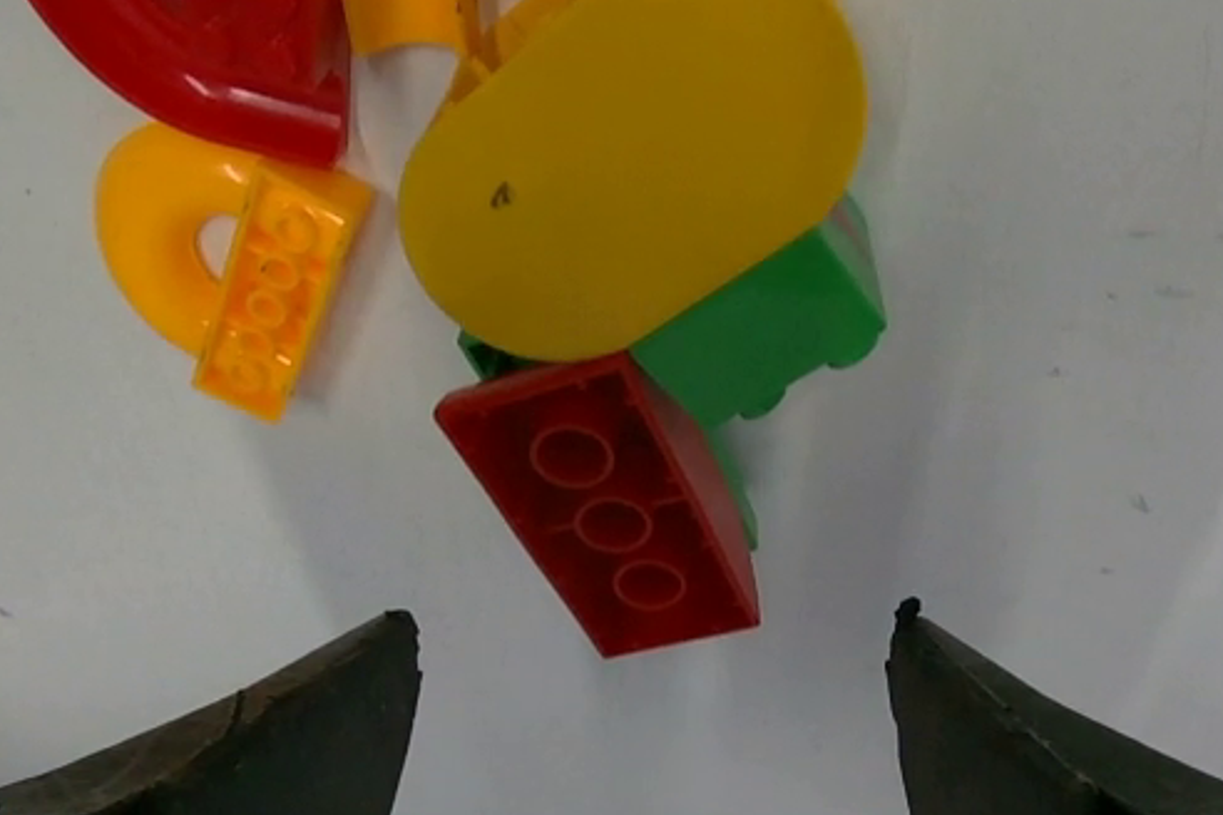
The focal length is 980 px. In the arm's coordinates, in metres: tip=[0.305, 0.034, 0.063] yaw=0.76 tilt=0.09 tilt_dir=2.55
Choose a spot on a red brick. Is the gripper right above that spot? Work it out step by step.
Red brick: pixel (602, 532)
Going straight down, the gripper lands at: (655, 534)
Error right in the picture: about -0.009 m
Error up in the picture: about 0.000 m
Picture right, in the arm's axes = (cos(yaw), sin(yaw)) = (cos(0.76), sin(0.76)) = (0.725, 0.689)
Picture up, in the arm's axes = (-sin(yaw), cos(yaw)) = (-0.689, 0.725)
Move = error right * picture right + error up * picture up = -0.009 * (0.725, 0.689) + 0.000 * (-0.689, 0.725) = (-0.007, -0.006) m
Target = tip + move = (0.305, 0.034) + (-0.007, -0.006) = (0.298, 0.028) m
Distance to move = sqrt((-0.007)^2 + (-0.006)^2) = 0.009 m
Lined up (within 0.02 m)? 0.009 < 0.02, so yes
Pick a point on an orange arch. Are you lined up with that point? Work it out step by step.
Orange arch: pixel (242, 247)
Going straight down, the gripper lands at: (655, 534)
Error right in the picture: about -0.065 m
Error up in the picture: about 0.041 m
Picture right, in the arm's axes = (cos(yaw), sin(yaw)) = (cos(0.76), sin(0.76)) = (0.725, 0.689)
Picture up, in the arm's axes = (-sin(yaw), cos(yaw)) = (-0.689, 0.725)
Move = error right * picture right + error up * picture up = -0.065 * (0.725, 0.689) + 0.041 * (-0.689, 0.725) = (-0.075, -0.015) m
Target = tip + move = (0.305, 0.034) + (-0.075, -0.015) = (0.230, 0.019) m
Distance to move = sqrt((-0.075)^2 + (-0.015)^2) = 0.076 m
Lined up (within 0.02 m)? 0.076 >= 0.02, so no
